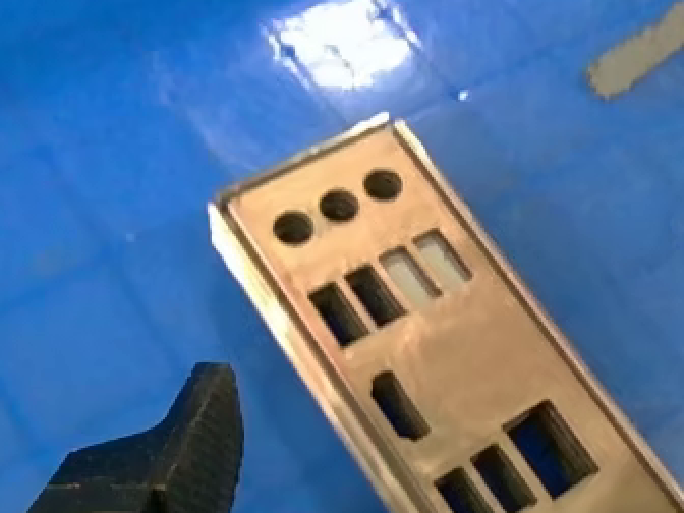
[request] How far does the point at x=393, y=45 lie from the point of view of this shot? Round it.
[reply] 22 cm
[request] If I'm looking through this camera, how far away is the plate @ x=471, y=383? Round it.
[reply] 17 cm
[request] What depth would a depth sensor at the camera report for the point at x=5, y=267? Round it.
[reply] 19 cm
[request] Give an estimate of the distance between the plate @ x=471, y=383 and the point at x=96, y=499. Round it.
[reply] 7 cm
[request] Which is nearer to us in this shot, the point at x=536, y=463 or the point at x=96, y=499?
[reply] the point at x=96, y=499
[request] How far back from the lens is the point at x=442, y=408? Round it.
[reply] 16 cm
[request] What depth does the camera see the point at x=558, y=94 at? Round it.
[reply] 22 cm
